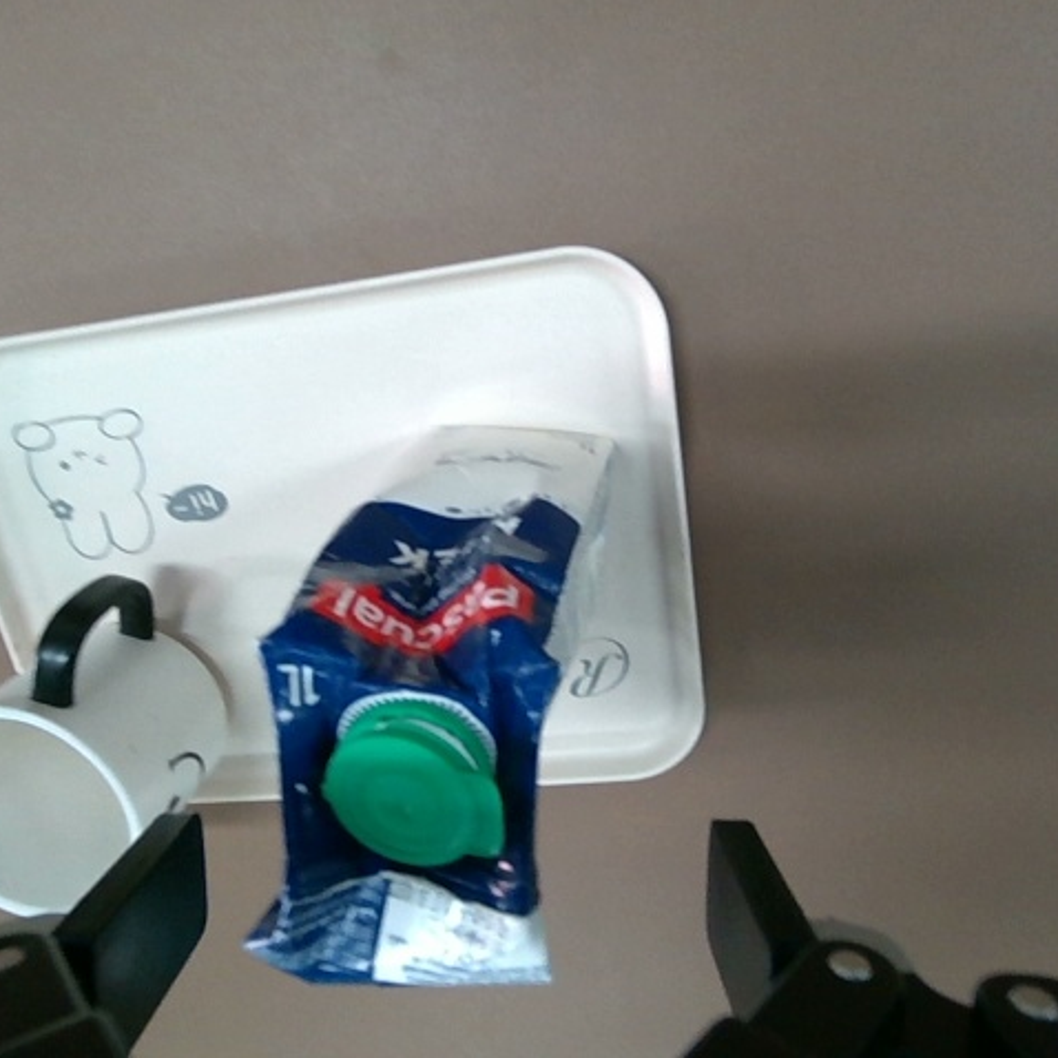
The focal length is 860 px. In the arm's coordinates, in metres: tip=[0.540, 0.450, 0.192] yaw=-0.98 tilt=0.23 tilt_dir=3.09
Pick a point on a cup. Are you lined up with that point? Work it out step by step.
Cup: pixel (63, 771)
Spot straight below the gripper: (464, 841)
Error right in the image ≈ -0.209 m
Error up in the image ≈ -0.100 m, after correcting for the viewing angle (in raw pixels, the point is above the landing spot)
Image right, in the arm's axes = (cos(yaw), sin(yaw)) = (cos(-0.98), sin(-0.98)) = (0.557, -0.830)
Image up, in the arm's axes = (-sin(yaw), cos(yaw)) = (0.830, 0.557)
Move = error right * image right + error up * image up = -0.209 * (0.557, -0.830) + (-0.100) * (0.830, 0.557) = (-0.199, 0.118) m
New position = tip + move = (0.540, 0.450) + (-0.199, 0.118) = (0.341, 0.568) m
Distance to move = sqrt((-0.199)^2 + 0.118^2) = 0.231 m
Lined up (within 0.02 m)? 0.231 >= 0.02, so no
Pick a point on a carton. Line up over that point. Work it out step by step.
Carton: pixel (406, 727)
Spot straight below the gripper: (464, 841)
Error right in the image ≈ -0.009 m
Error up in the image ≈ 0.026 m
Image right, in the arm's axes = (cos(yaw), sin(yaw)) = (cos(-0.98), sin(-0.98)) = (0.557, -0.830)
Image up, in the arm's axes = (-sin(yaw), cos(yaw)) = (0.830, 0.557)
Move = error right * image right + error up * image up = -0.009 * (0.557, -0.830) + 0.026 * (0.830, 0.557) = (0.017, 0.022) m
New position = tip + move = (0.540, 0.450) + (0.017, 0.022) = (0.557, 0.472) m
Distance to move = sqrt(0.017^2 + 0.022^2) = 0.028 m
Lined up to begin with (within 0.02 m)? 0.028 >= 0.02, so no
